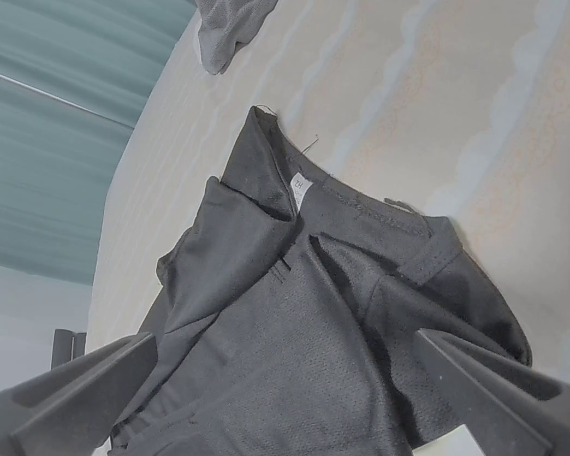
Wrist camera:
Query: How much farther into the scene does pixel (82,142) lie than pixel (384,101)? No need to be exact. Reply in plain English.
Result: Behind pixel (384,101), at a greater camera distance, sits pixel (82,142), by 133cm.
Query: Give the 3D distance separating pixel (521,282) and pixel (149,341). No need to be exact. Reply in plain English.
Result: distance from pixel (521,282) to pixel (149,341) is roughly 13cm
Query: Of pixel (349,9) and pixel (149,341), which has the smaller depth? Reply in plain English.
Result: Depth-wise, of pixel (349,9) and pixel (149,341), the nearer is pixel (149,341).
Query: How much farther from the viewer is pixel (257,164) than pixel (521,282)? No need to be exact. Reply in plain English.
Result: Pixel (257,164) sits deeper in the scene than pixel (521,282), by 13cm.
